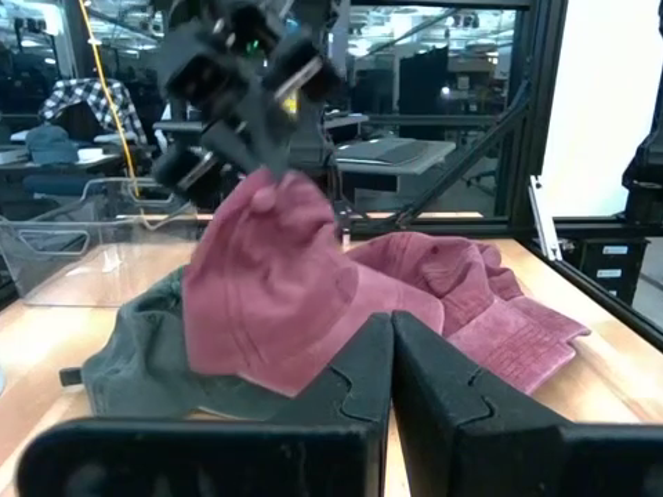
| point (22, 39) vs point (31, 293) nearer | point (31, 293) |
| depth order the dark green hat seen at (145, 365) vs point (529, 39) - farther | point (529, 39) |
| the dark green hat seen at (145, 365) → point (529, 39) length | 70.5 centimeters |
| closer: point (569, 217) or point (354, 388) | point (354, 388) |
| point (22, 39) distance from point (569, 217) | 370.6 centimeters |
